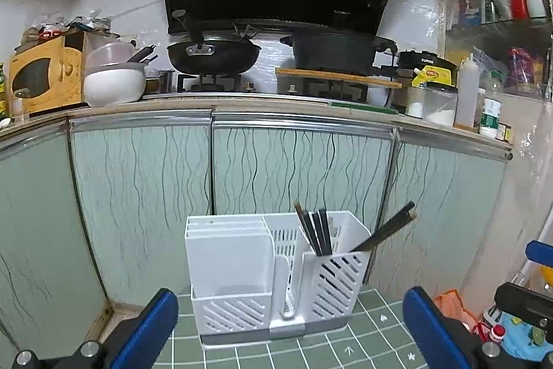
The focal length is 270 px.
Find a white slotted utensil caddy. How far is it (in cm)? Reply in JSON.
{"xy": [260, 282], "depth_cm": 34.5}
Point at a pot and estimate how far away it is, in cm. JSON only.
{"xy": [349, 53], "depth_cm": 73.4}
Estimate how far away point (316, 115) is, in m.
0.605
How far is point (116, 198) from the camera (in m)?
0.667
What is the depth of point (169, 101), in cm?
57.1
